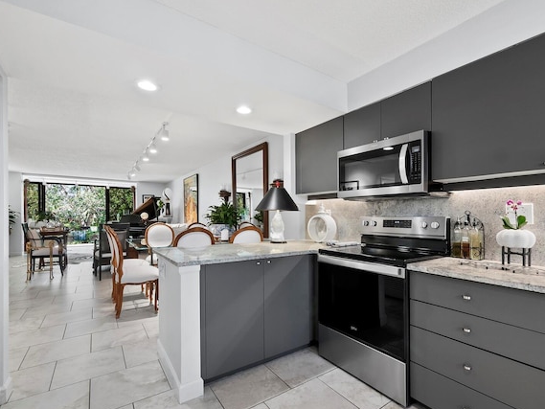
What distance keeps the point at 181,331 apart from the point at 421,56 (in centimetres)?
253

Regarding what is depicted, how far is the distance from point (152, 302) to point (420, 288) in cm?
349

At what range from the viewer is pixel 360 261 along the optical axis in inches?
76.9

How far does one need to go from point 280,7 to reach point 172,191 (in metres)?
8.84

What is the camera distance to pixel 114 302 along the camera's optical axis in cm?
387

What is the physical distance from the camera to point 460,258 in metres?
1.96

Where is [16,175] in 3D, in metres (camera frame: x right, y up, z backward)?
(-6.98, 0.77, -8.15)

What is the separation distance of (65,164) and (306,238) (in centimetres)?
642

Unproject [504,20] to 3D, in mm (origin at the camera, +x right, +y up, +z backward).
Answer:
(1362, 1077, -1706)

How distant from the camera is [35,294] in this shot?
167 inches

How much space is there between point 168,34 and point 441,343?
238 centimetres

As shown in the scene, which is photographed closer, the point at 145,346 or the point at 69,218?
the point at 145,346

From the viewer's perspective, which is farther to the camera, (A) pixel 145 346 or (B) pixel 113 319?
(B) pixel 113 319

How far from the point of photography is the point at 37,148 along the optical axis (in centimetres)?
540

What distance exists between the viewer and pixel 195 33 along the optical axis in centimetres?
190

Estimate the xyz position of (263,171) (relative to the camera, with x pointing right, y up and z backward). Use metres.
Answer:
(-0.12, 0.48, -4.32)

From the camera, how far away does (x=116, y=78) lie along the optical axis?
204cm

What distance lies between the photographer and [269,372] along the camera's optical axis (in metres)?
2.12

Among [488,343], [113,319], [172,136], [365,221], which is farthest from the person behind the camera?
[172,136]

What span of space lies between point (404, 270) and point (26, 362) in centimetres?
293

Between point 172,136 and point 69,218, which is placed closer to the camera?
point 172,136

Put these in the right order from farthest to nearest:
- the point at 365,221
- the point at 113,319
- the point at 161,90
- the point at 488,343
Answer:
the point at 113,319
the point at 365,221
the point at 161,90
the point at 488,343

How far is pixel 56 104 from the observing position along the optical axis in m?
3.40
